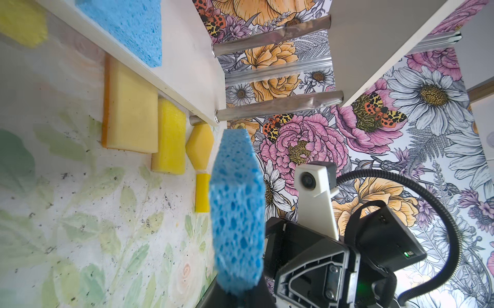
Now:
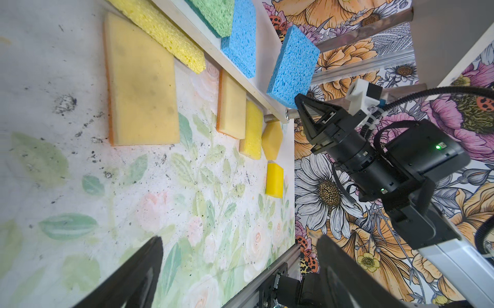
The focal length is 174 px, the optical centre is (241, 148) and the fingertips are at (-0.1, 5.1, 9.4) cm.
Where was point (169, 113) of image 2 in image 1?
out of view
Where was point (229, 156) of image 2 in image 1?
[132, 181]
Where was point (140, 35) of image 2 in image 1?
out of view
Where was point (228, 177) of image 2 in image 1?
[131, 212]
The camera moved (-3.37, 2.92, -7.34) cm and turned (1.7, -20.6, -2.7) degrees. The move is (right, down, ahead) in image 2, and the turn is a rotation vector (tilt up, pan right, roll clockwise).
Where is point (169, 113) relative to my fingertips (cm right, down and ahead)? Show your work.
In image 1: out of view, so can't triangulate
Depth by eye: about 20.8 cm
Right of the camera: about -8.6 cm
Down from the camera: about -3.9 cm
From the fingertips = (right, down, depth) - fingertips = (-8.6, -3.9, 20.8) - (-0.1, 5.1, 9.4) = (-8.5, -9.0, 11.4) cm
Is that point where the fingertips would close? no
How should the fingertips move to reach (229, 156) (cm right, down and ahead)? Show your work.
In image 1: (132, 181)
Lens distortion: small
With the camera's turn undone = (132, 181) rotated by (-1.7, 20.6, 2.7) degrees = (204, 178)
Disparity in x = 204 - 229 = -25 px
Pixels from centre = 204 - 241 = -37 px
Depth = (focal length * move right - pixels from centre * move ahead) / disparity = (174 * (-3.37) - (-37) * (-7.34)) / (-25) = (-586.38 - 271.58) / (-25) = -857.96 / (-25) = 34.3 cm
Right of the camera = (x - centre x) * depth / focal length = (229 - 241) * 34.3 / 174 = -2.4 cm
Down from the camera = (y - centre y) * depth / focal length = (156 - 148) * 34.3 / 174 = 1.6 cm
From the fingertips = (right, down, depth) - fingertips = (-2.4, 1.6, 34.3) - (-0.1, 5.1, 9.4) = (-2.3, -3.5, 24.9) cm
Is that point where the fingertips would close? no
